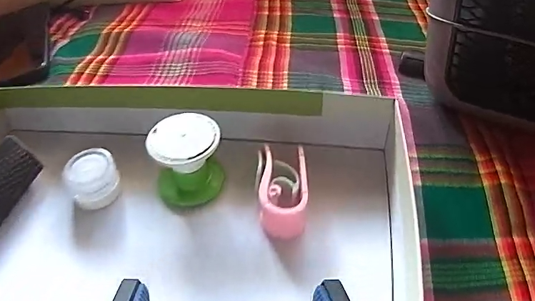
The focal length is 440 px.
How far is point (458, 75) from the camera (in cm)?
22.1
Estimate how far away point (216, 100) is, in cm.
22.5
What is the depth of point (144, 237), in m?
0.202
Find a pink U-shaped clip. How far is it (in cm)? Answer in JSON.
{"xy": [283, 189], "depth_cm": 20.0}
